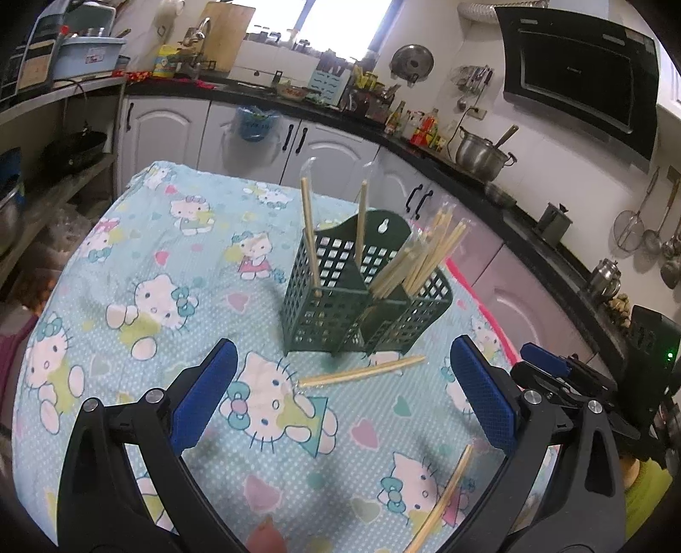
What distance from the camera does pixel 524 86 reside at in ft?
2.674

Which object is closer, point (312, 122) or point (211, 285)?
point (211, 285)

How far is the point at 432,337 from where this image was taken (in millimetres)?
391

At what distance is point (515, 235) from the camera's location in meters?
0.551

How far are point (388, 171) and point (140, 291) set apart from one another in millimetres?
1094

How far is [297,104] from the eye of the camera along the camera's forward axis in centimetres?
104.8

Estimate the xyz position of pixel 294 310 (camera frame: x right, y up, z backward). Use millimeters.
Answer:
(-46, -41, -265)

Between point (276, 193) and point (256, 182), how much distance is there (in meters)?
0.069

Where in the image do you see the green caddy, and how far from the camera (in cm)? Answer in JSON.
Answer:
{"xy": [366, 294], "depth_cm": 24.4}

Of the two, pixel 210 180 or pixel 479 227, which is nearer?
pixel 210 180

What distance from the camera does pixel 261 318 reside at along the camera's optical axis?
0.302 meters

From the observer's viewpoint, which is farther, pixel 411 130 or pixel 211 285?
pixel 411 130

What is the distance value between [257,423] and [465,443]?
25.1 cm

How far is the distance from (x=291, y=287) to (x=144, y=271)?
0.202 m

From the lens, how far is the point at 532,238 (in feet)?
2.150

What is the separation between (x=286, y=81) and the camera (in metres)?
1.158

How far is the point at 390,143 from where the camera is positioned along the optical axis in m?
1.081

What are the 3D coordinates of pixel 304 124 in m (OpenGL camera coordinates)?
(-0.156, 0.637, -1.011)
